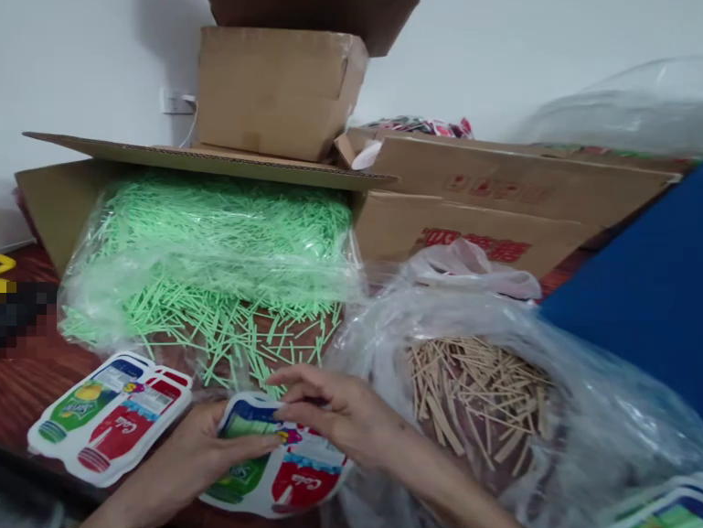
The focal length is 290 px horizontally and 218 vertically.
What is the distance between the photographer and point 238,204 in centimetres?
54.0

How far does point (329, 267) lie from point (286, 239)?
11.1cm

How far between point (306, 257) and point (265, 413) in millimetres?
353

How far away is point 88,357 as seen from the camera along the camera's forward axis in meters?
0.358

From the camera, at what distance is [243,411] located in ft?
0.852

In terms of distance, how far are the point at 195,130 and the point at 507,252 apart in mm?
1015

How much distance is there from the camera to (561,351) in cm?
55.0

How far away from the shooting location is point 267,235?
1.760 feet

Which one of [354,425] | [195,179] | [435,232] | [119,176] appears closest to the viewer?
[354,425]

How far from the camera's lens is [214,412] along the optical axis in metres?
0.250

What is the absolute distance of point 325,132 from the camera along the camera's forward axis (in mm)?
780

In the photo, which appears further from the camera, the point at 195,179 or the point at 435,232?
the point at 435,232

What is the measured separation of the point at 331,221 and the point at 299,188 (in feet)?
0.424

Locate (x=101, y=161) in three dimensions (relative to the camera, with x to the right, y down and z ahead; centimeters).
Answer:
(-44.9, -24.7, 40.7)

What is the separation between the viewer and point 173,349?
0.408m

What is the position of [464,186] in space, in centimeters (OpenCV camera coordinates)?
(22.0, -21.0, 64.7)

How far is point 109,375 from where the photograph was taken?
33.4cm

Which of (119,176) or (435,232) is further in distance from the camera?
(435,232)

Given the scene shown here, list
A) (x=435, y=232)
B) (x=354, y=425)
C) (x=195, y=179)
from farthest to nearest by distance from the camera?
1. (x=435, y=232)
2. (x=195, y=179)
3. (x=354, y=425)

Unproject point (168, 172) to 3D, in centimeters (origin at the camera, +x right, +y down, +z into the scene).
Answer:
(-39.4, -26.7, 53.4)

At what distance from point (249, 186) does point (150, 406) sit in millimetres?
538

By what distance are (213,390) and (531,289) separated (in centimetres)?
59.3

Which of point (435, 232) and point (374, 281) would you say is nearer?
point (374, 281)
